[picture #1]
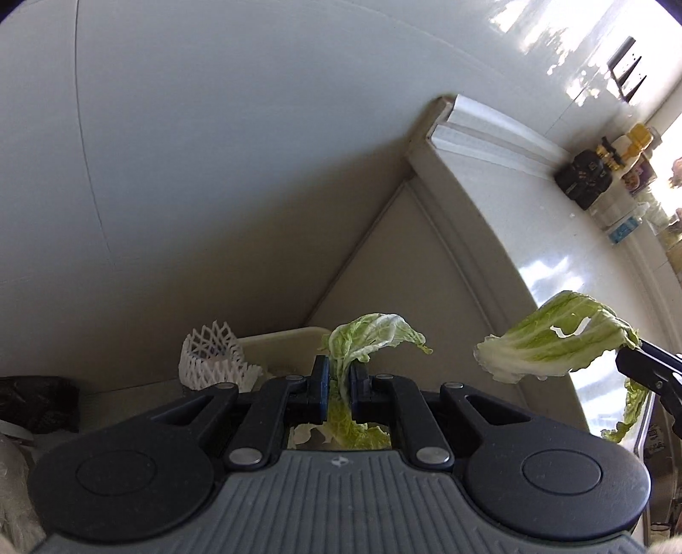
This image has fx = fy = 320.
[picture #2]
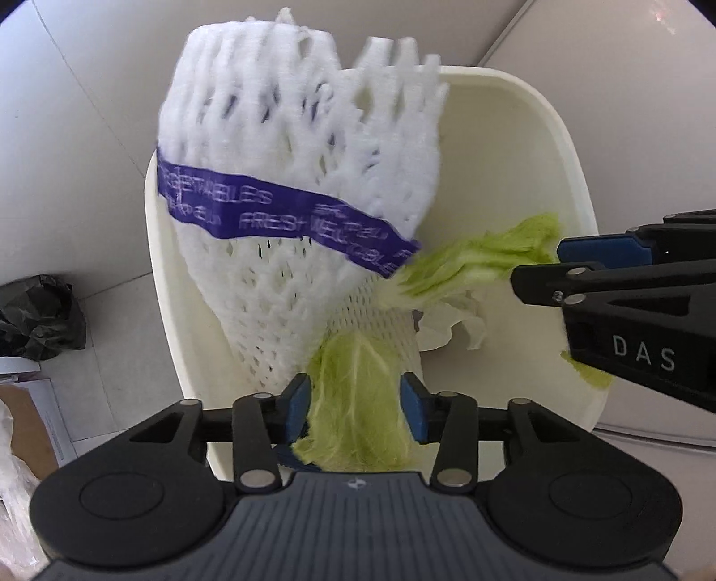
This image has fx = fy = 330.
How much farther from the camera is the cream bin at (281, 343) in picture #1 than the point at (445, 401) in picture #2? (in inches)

12.9 inches

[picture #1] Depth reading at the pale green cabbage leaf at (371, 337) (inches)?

about 5.6 inches

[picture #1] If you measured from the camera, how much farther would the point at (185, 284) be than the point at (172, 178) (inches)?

about 5.5 inches

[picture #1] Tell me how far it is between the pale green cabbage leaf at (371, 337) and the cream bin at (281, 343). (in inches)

about 11.9 inches

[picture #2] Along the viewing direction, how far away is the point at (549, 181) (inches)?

about 6.1 inches

